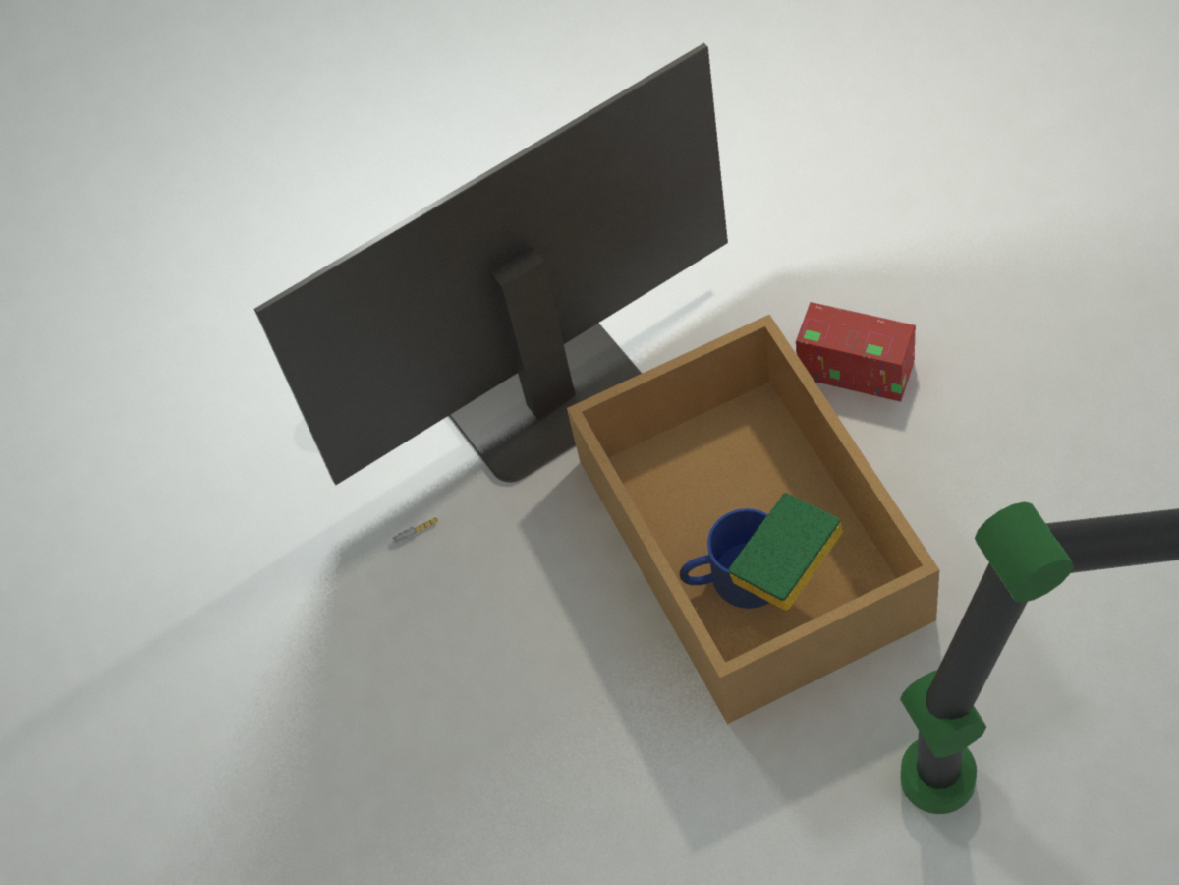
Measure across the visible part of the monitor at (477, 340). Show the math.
Real span ≈ 55.5 cm
Endpoints: (313, 438), (722, 196)
Apparent span = √((722 − 313)² + (438 − 196)²) = 475 px
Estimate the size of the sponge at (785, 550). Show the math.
Real span ≈ 11.8 cm
Endpoints: (755, 594), (816, 507)
Apparent span = √((816 − 755)² + (594 − 507)²) = 106 px
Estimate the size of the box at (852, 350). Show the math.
Real span ≈ 13.9 cm
Endpoints: (796, 337), (913, 364)
Apparent span = √((913 − 796)² + (364 − 337)²) = 120 px
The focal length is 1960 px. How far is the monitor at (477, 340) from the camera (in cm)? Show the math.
Depth = focal length × real span ÷ apparent span = 1960 × 55.5 ÷ 475 = 229.0 cm
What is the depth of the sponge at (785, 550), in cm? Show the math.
Depth = focal length × real span ÷ apparent span = 1960 × 11.8 ÷ 106 = 218.2 cm
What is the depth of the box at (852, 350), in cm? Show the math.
Depth = focal length × real span ÷ apparent span = 1960 × 13.9 ÷ 120 = 227.0 cm
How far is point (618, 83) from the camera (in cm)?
263.7
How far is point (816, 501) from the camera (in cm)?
226.2
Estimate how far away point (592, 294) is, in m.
2.289
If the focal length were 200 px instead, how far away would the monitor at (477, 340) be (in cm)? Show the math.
Depth = focal length × real span ÷ apparent span = 200 × 55.5 ÷ 475 = 23.4 cm
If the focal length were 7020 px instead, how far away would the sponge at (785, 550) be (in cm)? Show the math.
Depth = focal length × real span ÷ apparent span = 7020 × 11.8 ÷ 106 = 781.5 cm
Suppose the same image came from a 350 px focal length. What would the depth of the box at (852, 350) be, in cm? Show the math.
Depth = focal length × real span ÷ apparent span = 350 × 13.9 ÷ 120 = 40.5 cm
